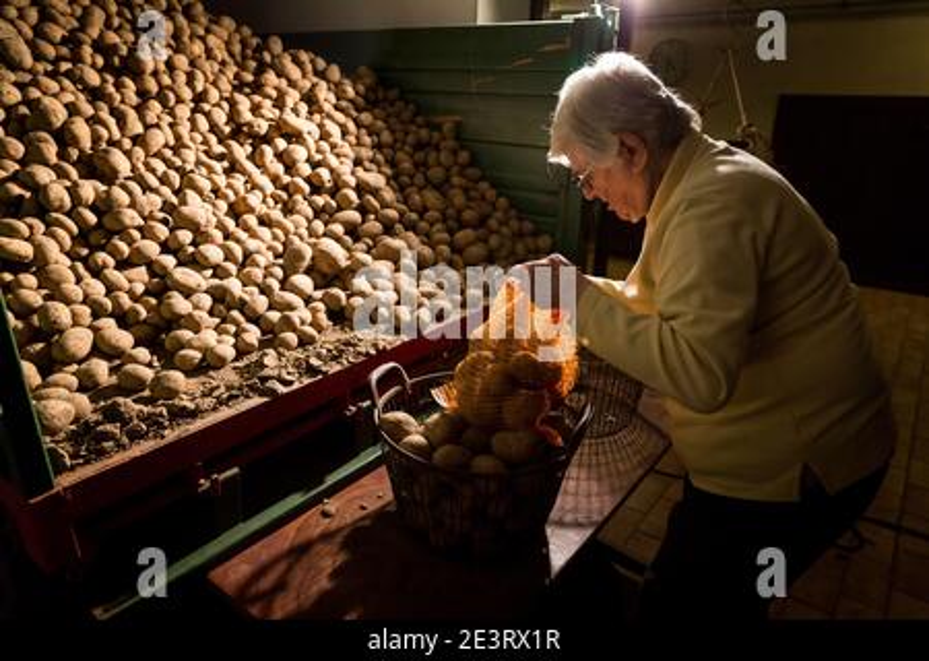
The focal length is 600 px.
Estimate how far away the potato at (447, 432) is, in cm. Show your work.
Opposite edges: (422, 425), (466, 425)
Real size ≈ 11.1 cm
Size in pixels = 466 − 422 = 44 px
Distance = focal length × real size ÷ size in pixels = 600 × 11.1 ÷ 44 = 151.4 cm
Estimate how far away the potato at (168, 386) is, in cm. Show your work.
Opposite edges: (149, 385), (188, 385)
Real size ≈ 12.2 cm
Size in pixels = 188 − 149 = 39 px
Distance = focal length × real size ÷ size in pixels = 600 × 12.2 ÷ 39 = 187.7 cm
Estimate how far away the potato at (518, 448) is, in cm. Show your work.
Opposite edges: (490, 446), (540, 446)
Real size ≈ 11.9 cm
Size in pixels = 540 − 490 = 50 px
Distance = focal length × real size ÷ size in pixels = 600 × 11.9 ÷ 50 = 142.8 cm
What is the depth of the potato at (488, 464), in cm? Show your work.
Opposite edges: (469, 464), (505, 465)
Real size ≈ 8.3 cm
Size in pixels = √((505 − 469)² + (465 − 464)²) = 36 px
Distance = focal length × real size ÷ size in pixels = 600 × 8.3 ÷ 36 = 138.3 cm
